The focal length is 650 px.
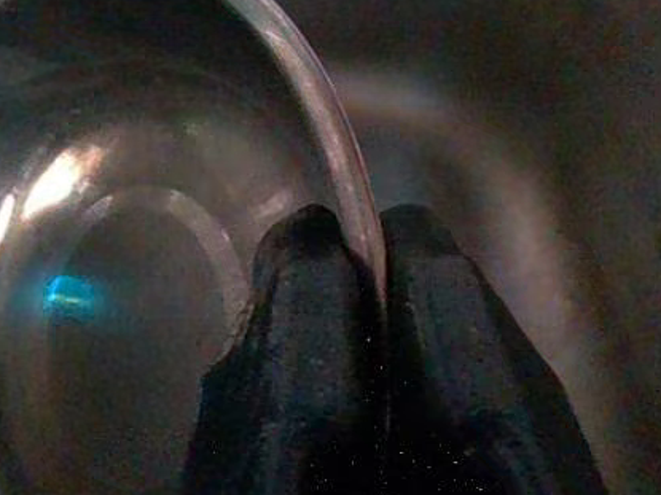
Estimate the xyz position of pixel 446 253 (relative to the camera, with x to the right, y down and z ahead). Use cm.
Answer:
(1.4, 0.1, 7.7)

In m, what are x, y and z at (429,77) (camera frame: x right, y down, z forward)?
(0.044, -0.076, 0.285)

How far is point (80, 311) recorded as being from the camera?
163 millimetres

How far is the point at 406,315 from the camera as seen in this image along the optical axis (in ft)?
0.234

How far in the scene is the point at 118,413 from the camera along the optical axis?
0.498 feet

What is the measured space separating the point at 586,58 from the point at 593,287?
0.083 m

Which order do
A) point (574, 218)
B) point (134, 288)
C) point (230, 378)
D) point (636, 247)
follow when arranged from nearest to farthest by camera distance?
point (230, 378) < point (134, 288) < point (636, 247) < point (574, 218)

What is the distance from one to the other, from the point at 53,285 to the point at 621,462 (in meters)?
0.181

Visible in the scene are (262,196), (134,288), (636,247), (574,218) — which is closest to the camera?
(262,196)

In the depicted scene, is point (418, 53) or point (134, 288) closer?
point (134, 288)

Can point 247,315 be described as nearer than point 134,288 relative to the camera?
Yes

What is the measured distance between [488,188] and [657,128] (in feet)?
0.287

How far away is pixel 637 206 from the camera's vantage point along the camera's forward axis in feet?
0.704

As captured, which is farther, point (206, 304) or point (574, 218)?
point (574, 218)

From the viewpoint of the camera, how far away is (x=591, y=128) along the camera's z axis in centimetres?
23.6

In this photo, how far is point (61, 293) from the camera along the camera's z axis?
0.168m

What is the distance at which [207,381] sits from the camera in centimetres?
6.7

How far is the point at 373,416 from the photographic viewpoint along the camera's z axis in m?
0.070

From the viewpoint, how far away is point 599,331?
23.1 cm

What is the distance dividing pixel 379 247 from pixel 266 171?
0.053 metres

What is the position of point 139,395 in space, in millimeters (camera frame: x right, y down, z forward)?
(-44, 34, 148)

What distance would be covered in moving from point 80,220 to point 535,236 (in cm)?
18.0
